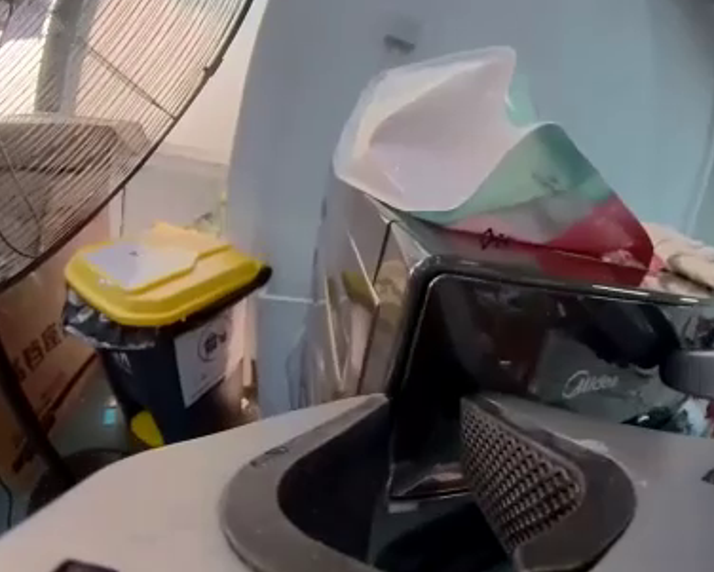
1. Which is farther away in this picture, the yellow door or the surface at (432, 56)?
The camera can't see the yellow door from here.
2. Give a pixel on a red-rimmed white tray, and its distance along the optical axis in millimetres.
I can't find the red-rimmed white tray in this picture.
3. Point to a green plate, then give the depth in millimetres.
This image doesn't seem to have a green plate in it.
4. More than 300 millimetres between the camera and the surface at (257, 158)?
Yep.
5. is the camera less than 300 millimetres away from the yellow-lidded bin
Nope.
